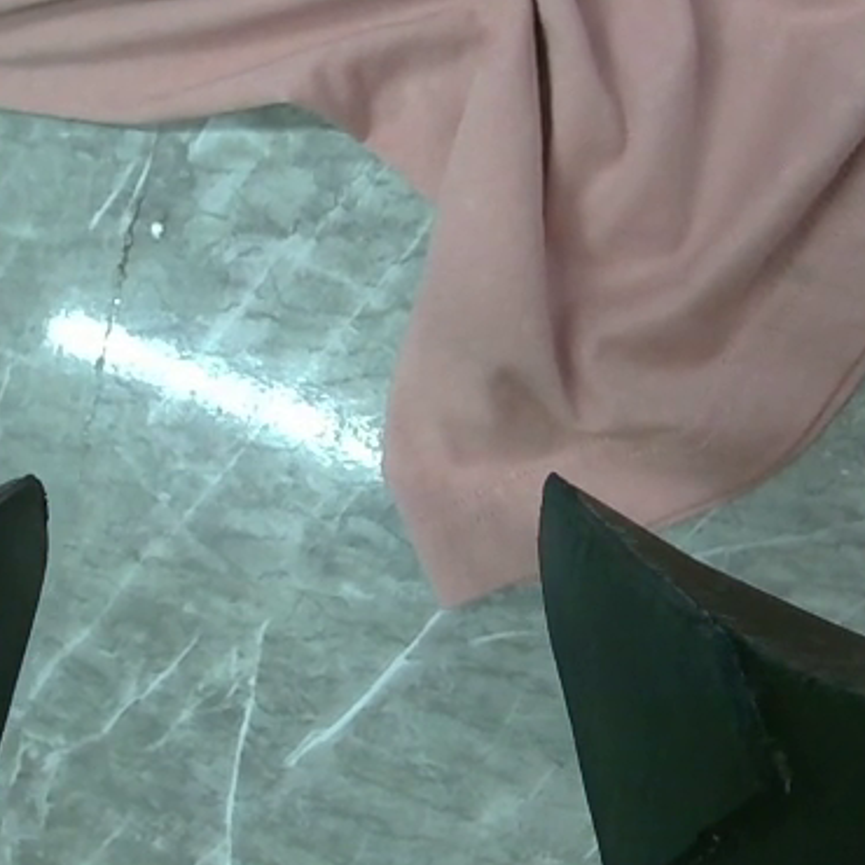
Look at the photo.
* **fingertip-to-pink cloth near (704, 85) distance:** 158 millimeters
